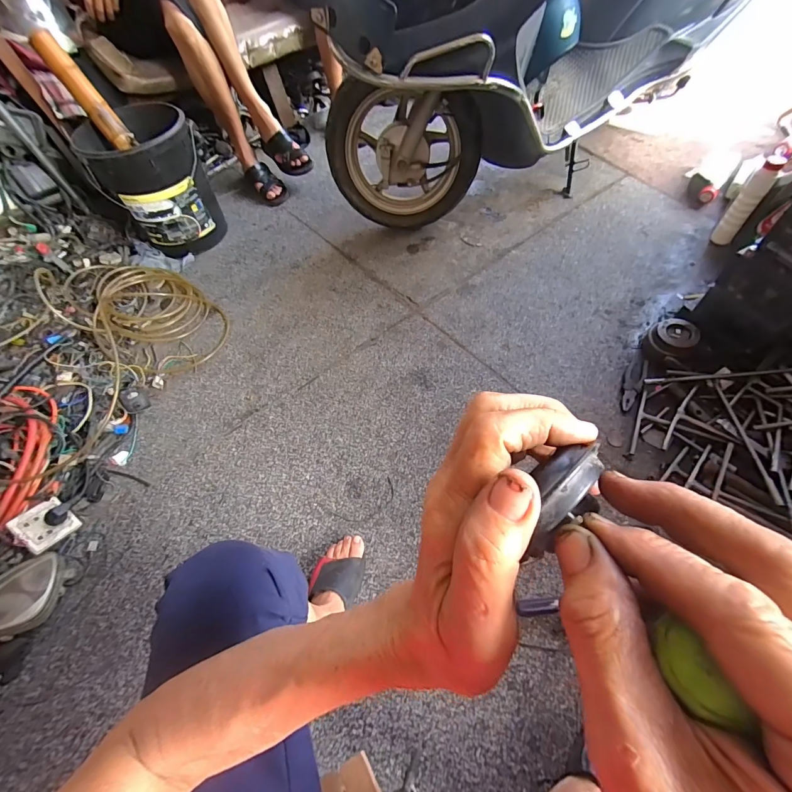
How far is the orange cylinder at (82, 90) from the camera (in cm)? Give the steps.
Edge pixels: (34, 31), (129, 149)
True span across the line of sight: about 44.5 cm
Apparent span = sqrt((129 - 34)^2 + (149 - 31)^2) = 151 px
Focal length: about 370 px
Depth = focal length * true span / apparent span = 370 * 44.5 / 151 = 109.0 cm
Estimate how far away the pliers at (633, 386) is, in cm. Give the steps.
Edge pixels: (639, 351), (623, 413)
True span across the line of sight: about 14.9 cm
Apparent span = sqrt((639 - 623)^2 + (413 - 351)^2) = 64 px
Depth = focal length * true span / apparent span = 370 * 14.9 / 64 = 86.1 cm
